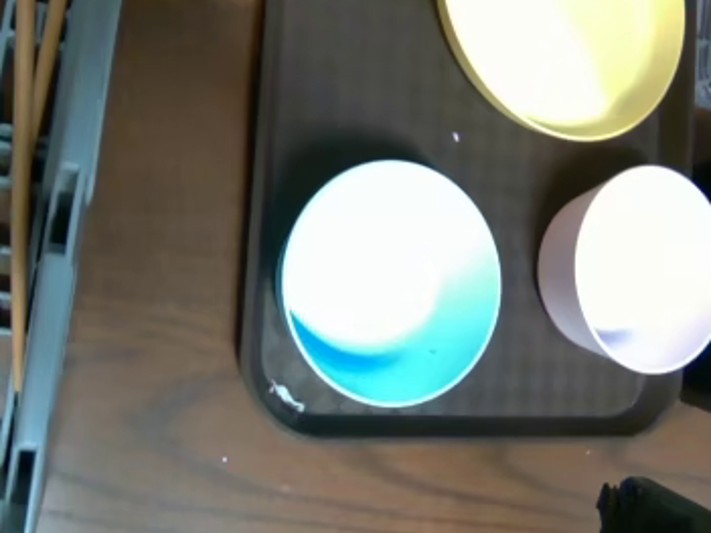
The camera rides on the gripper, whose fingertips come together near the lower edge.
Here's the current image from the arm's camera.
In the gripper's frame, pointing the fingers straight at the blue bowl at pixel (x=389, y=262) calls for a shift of 61 mm to the right and 77 mm down.
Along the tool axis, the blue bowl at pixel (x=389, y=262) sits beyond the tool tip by 263 mm.
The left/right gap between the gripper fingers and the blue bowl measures 61 mm to the right.
